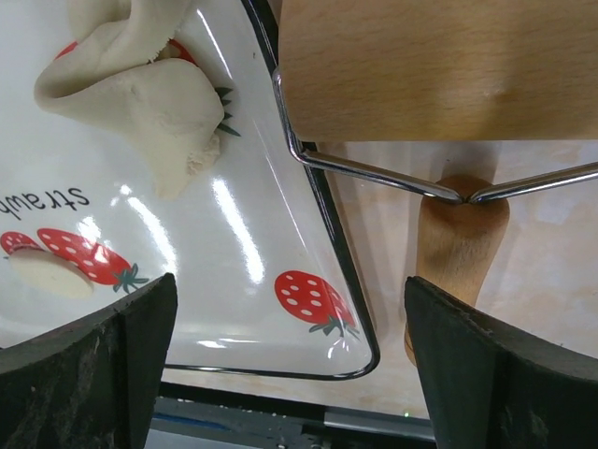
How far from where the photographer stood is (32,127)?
0.551 feet

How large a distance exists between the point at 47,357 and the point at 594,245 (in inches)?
7.34

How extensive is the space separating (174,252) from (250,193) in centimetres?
6.9

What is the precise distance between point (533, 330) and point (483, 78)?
17.6 cm

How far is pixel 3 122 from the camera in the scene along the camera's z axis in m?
0.17

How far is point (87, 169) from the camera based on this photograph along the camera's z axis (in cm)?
18.0

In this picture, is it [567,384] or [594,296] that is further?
[594,296]

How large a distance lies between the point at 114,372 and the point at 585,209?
16.5cm

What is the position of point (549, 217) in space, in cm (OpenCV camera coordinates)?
(9.7, -0.3, 15.4)

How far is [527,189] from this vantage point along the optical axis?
0.409ft

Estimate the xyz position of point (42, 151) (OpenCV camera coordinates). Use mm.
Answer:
(-113, -32, 177)

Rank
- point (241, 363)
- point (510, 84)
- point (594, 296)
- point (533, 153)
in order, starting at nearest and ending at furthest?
point (510, 84), point (533, 153), point (594, 296), point (241, 363)

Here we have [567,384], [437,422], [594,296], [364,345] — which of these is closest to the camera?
[567,384]

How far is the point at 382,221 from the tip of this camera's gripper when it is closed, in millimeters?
51

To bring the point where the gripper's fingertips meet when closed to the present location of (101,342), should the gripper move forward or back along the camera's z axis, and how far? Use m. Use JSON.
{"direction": "back", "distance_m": 0.059}

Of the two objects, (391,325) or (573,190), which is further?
(391,325)

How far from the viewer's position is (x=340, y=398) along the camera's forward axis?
13.10 inches

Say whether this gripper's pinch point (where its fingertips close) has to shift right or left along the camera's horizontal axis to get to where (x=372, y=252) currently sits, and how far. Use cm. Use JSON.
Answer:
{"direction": "right", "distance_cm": 3.7}

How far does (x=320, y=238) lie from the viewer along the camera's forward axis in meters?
0.18

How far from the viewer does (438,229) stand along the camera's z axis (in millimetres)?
134

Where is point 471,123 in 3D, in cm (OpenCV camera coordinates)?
(3.8, -2.2, 8.9)

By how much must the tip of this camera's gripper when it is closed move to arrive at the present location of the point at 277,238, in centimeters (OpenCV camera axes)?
(-0.7, -1.5, 4.1)

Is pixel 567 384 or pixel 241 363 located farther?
pixel 241 363

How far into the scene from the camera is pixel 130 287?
0.832 ft

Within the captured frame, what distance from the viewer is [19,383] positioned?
2.50 inches

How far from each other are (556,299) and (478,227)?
0.09 m

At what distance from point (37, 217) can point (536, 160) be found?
23.6 cm
